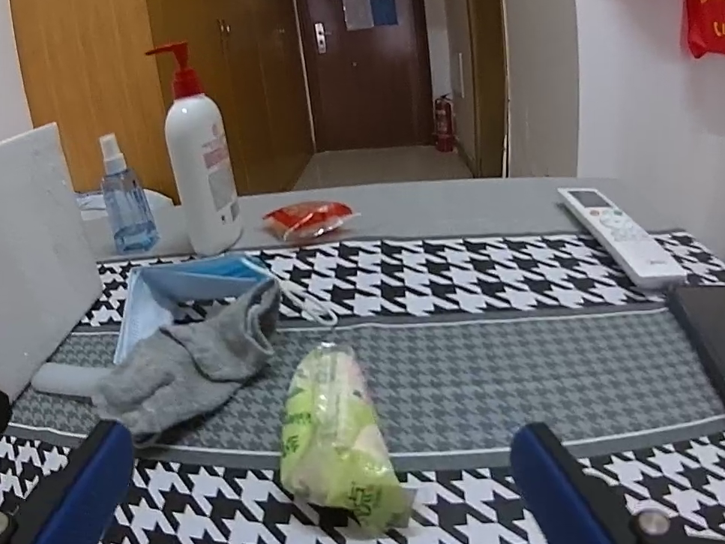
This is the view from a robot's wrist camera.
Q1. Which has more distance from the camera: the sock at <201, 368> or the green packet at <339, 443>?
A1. the sock

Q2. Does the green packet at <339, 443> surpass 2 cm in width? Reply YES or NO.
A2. YES

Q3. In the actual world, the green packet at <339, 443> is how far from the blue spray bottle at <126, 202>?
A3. ~37.3 cm

